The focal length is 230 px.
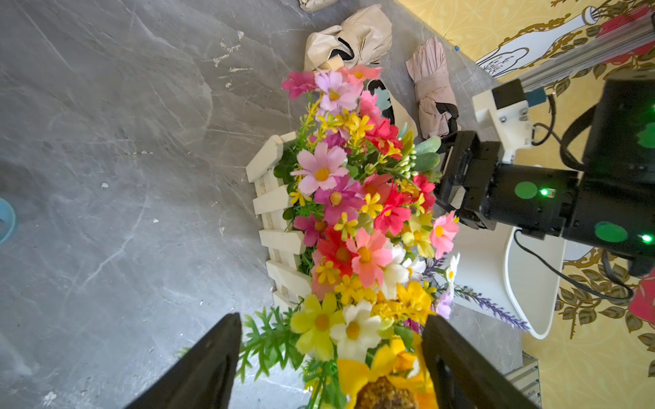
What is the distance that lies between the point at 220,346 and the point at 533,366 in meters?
0.84

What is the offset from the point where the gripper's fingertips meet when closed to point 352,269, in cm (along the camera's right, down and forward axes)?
(1.2, -1.5, 2.4)

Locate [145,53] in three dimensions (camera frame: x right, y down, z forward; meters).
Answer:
(-0.190, -0.140, 0.235)

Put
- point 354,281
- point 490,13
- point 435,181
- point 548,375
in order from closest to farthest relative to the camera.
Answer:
point 354,281, point 435,181, point 490,13, point 548,375

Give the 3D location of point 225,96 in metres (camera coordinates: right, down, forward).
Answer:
(-0.123, -0.113, 0.271)

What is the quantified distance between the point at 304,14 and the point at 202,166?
264 millimetres

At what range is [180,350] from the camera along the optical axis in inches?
8.85

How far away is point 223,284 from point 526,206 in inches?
11.98

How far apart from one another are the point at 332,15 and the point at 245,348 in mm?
434

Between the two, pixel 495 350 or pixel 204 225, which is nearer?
pixel 204 225

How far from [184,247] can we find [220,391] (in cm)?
18.8

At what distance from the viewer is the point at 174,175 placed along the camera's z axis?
0.777ft

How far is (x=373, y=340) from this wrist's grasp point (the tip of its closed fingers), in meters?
0.05

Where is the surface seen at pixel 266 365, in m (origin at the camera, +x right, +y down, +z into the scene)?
(-0.036, 0.090, 0.132)

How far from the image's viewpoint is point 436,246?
0.15m

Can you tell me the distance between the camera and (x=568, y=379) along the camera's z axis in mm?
556

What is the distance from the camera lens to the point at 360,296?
4.85 inches

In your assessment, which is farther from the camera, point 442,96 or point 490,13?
point 490,13

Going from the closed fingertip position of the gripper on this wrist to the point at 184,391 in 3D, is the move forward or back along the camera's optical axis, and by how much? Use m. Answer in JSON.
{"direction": "back", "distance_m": 0.032}

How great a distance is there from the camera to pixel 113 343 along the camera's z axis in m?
0.20

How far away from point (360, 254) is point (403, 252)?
3.1 centimetres

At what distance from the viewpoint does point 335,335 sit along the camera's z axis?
12.6cm

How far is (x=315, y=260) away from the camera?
5.49 inches

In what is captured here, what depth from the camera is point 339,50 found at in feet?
0.97

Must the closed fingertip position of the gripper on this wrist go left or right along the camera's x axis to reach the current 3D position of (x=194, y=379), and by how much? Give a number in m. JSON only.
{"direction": "left", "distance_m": 0.040}

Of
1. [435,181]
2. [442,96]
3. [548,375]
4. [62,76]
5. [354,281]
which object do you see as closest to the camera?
[354,281]

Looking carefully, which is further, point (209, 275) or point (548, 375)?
point (548, 375)
